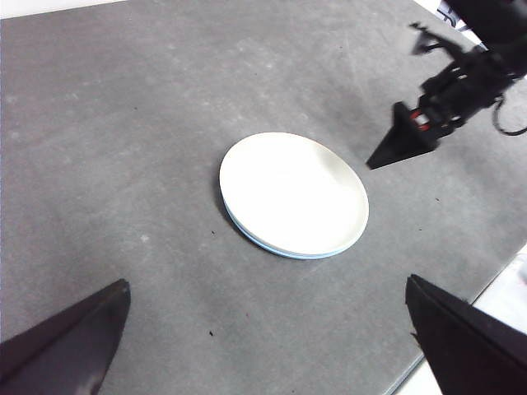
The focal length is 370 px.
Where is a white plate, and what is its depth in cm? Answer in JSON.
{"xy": [293, 197], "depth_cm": 51.0}
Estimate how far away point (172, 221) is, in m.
0.461
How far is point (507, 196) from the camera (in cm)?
61.4
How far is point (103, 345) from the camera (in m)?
0.106
